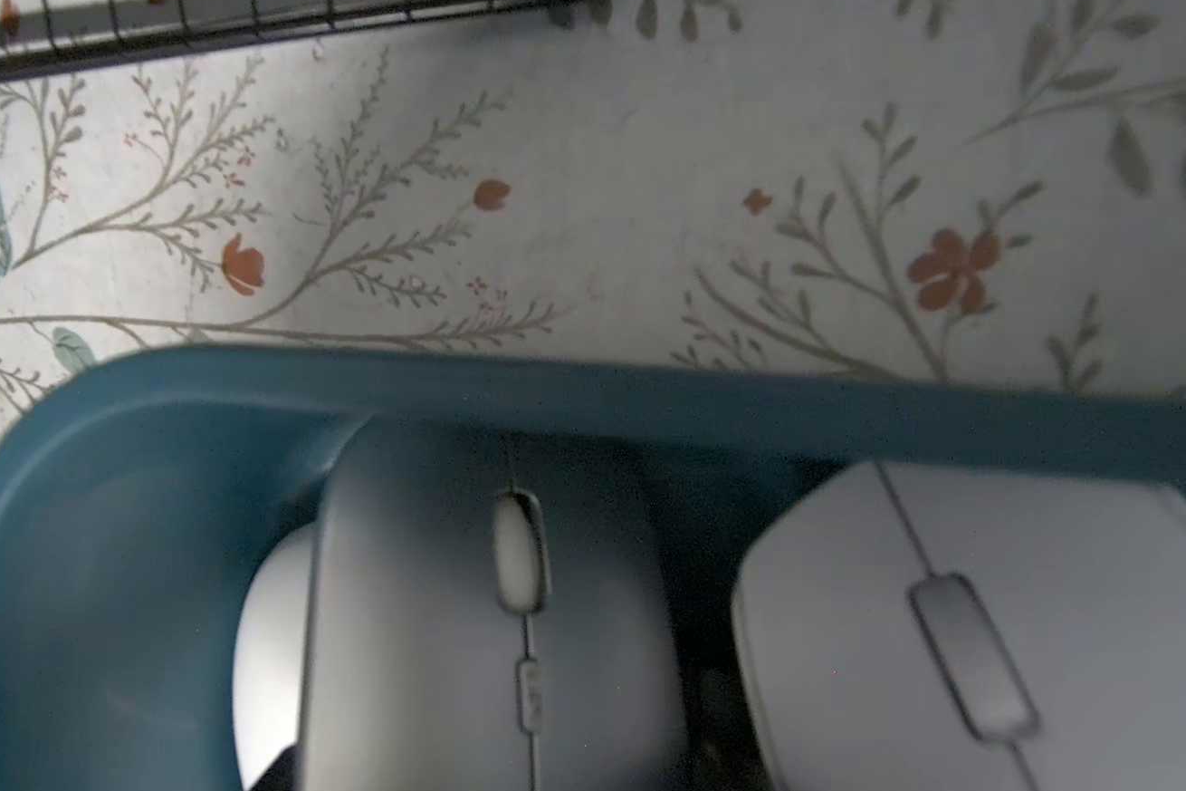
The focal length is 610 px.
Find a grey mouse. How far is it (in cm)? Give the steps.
Pixel: (490, 787)
Endpoints: (302, 703), (681, 703)
Size in the image = 681 − 302 = 379 px
Physical size ≈ 5.2 cm
Depth = focal length × physical size / size in the image = 610 × 5.2 / 379 = 8.4 cm
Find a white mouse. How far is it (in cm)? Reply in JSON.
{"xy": [1081, 768], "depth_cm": 6.5}
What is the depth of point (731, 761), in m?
0.09
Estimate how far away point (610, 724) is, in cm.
8.3
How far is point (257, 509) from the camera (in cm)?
12.2
